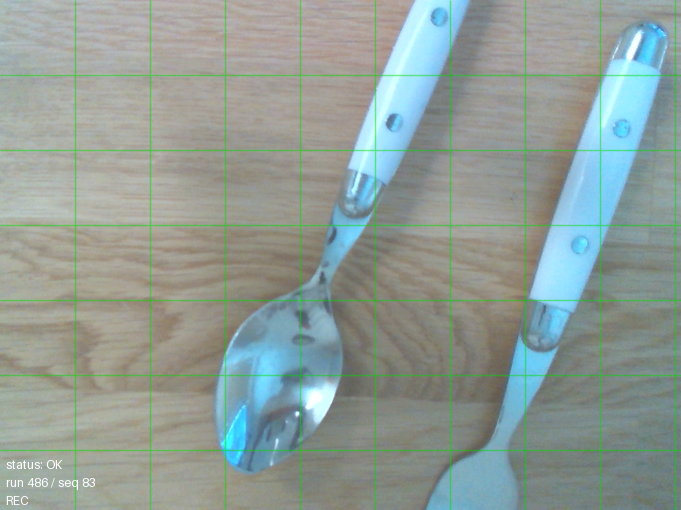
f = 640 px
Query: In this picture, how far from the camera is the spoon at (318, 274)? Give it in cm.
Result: 19 centimeters
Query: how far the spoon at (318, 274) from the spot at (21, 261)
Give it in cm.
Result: 9 centimeters
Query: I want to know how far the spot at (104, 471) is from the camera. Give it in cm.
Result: 20 centimeters
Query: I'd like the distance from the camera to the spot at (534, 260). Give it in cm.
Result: 20 centimeters
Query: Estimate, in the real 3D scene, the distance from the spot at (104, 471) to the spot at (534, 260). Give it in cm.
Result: 15 centimeters
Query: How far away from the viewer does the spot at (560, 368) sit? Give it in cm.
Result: 20 centimeters
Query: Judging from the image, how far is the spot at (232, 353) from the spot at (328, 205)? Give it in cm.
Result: 5 centimeters
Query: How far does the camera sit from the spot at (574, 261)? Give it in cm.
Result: 18 centimeters
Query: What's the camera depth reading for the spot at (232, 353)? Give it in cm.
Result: 18 centimeters
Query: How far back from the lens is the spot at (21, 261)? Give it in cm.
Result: 20 centimeters
